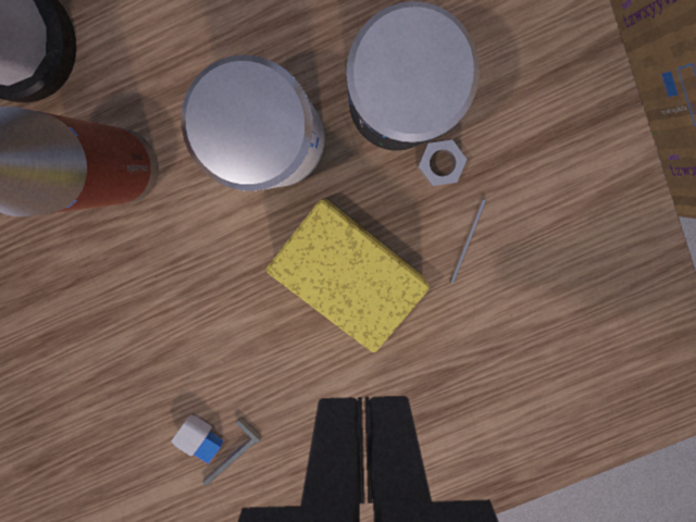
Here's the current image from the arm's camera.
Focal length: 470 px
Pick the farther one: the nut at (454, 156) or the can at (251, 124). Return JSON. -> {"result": "nut"}
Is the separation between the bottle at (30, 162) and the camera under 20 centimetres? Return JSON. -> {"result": false}
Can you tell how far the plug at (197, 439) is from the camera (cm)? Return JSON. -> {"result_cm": 39.9}
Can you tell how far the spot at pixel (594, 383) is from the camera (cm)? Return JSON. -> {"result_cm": 40.4}
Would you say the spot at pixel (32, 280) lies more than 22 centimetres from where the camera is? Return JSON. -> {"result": true}
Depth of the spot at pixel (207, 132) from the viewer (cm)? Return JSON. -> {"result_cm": 26.4}
